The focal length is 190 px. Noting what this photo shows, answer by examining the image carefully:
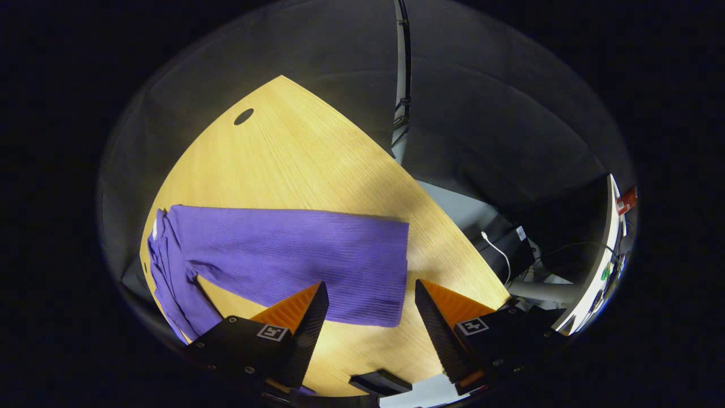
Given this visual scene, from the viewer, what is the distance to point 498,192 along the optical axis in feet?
2.299

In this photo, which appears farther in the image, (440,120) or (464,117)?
(440,120)

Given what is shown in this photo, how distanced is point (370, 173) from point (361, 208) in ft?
0.164

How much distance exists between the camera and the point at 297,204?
211 millimetres

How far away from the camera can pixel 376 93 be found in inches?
20.99

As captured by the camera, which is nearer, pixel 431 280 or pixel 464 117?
pixel 431 280

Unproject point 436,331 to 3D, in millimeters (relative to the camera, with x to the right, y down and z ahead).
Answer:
(43, 81, 78)

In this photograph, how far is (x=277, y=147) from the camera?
244 millimetres

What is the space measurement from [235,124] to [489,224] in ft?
4.002

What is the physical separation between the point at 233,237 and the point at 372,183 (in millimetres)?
206

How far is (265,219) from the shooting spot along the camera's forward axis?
0.206 meters

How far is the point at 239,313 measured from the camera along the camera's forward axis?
17.4 centimetres

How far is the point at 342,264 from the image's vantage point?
18.1 centimetres

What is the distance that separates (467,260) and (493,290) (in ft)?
0.192

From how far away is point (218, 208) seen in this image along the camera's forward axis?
0.223 meters

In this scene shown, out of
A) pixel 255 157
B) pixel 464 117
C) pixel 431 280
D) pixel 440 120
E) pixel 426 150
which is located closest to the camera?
pixel 431 280

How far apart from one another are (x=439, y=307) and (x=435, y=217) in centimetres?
11.5

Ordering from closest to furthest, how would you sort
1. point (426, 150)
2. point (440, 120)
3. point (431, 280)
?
point (431, 280) < point (440, 120) < point (426, 150)

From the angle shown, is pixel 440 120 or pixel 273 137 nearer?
pixel 273 137

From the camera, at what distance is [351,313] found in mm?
161

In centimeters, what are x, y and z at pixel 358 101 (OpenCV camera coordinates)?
(-1.9, -46.1, 57.8)

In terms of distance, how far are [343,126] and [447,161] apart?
707 mm

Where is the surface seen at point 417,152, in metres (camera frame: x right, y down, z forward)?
(0.280, -0.336, 0.872)
